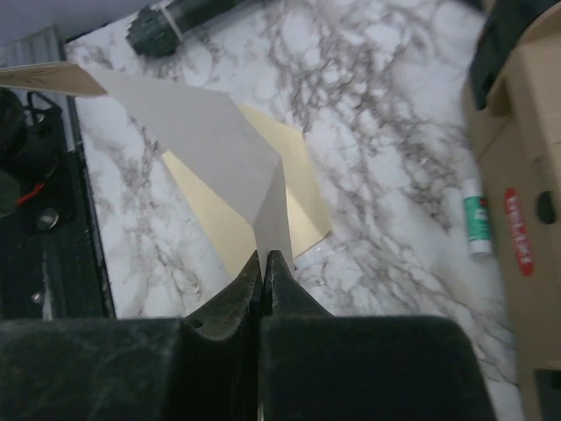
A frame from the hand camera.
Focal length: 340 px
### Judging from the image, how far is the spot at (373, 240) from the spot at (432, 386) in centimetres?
35.9 cm.

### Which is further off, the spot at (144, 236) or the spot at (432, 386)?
The spot at (144, 236).

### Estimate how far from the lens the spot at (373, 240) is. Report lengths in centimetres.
37.8 cm.

